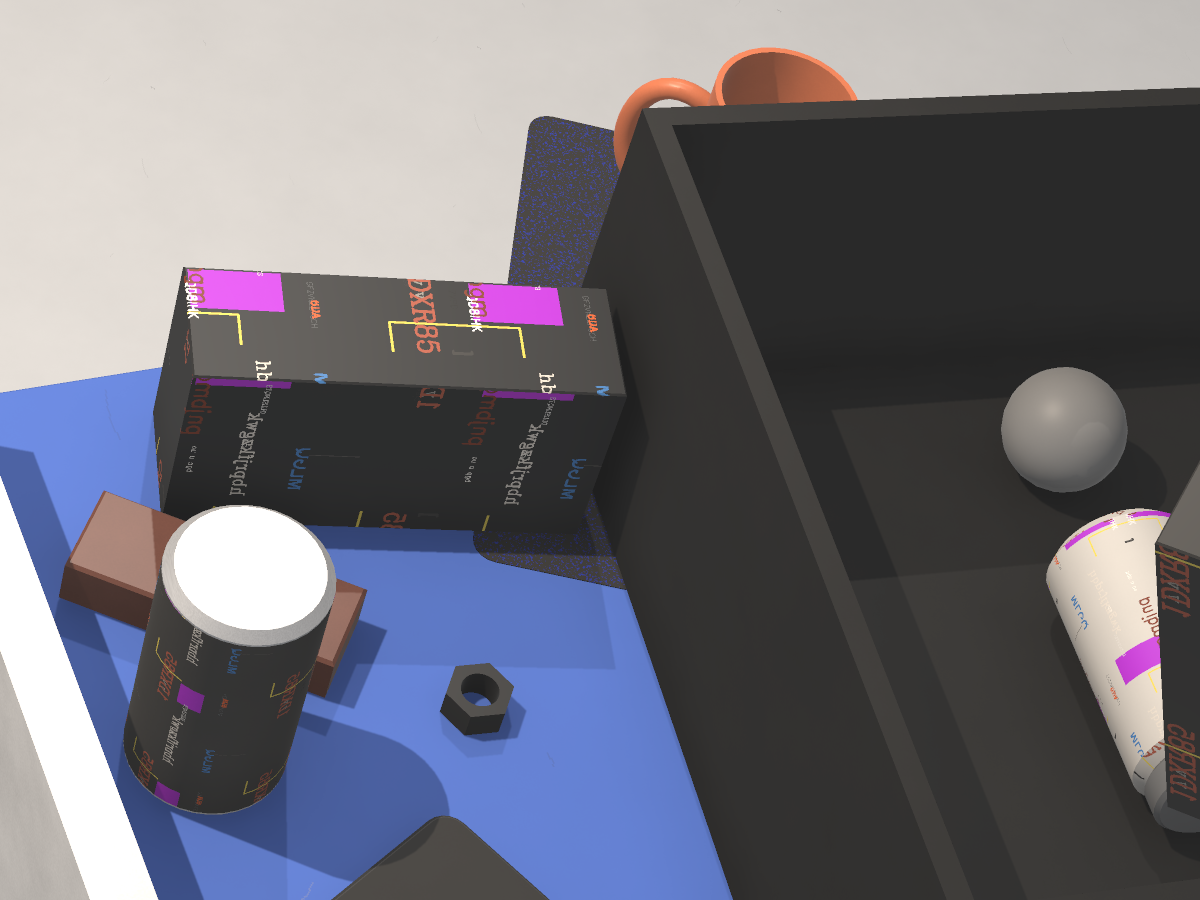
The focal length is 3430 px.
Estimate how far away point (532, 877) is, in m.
1.372
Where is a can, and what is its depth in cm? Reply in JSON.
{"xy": [227, 658], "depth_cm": 127.2}
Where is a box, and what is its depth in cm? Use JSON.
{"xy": [386, 400], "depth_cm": 140.0}
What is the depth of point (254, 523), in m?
1.297
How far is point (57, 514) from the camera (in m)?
1.432
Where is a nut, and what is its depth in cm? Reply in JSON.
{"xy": [481, 685], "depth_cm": 141.9}
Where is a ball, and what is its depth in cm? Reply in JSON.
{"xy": [1064, 429], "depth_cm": 152.7}
